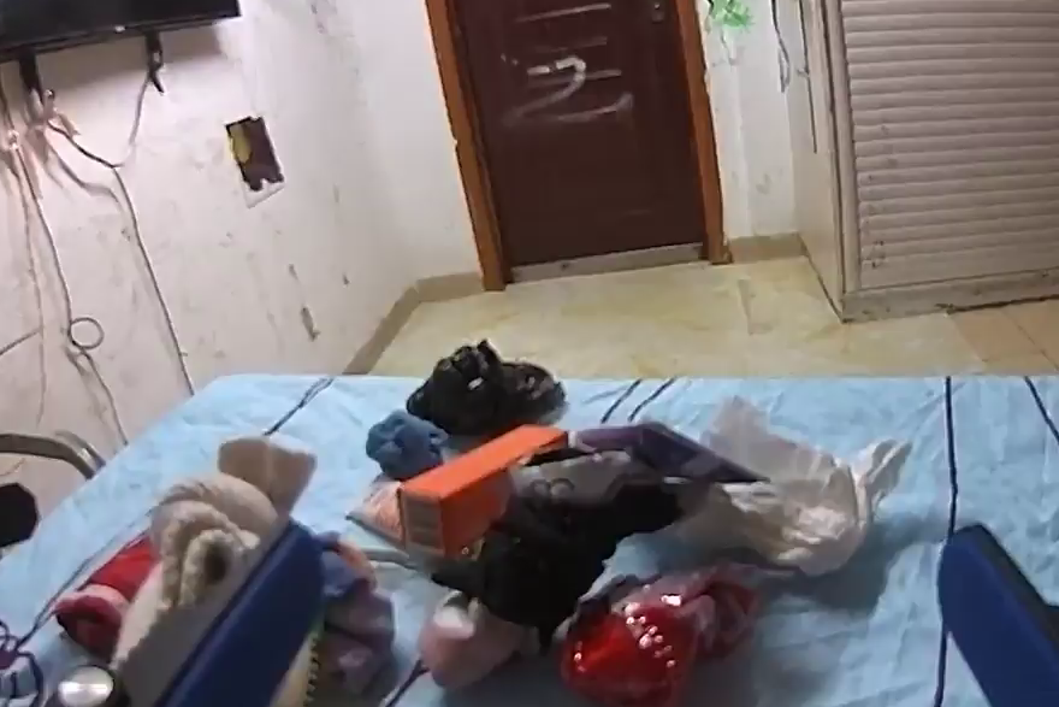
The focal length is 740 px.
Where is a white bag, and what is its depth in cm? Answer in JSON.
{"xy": [806, 519], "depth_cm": 24.6}
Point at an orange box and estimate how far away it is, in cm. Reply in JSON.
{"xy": [451, 504], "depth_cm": 24.9}
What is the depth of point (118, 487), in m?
0.36
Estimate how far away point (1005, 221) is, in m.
1.94
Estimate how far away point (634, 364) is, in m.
2.07
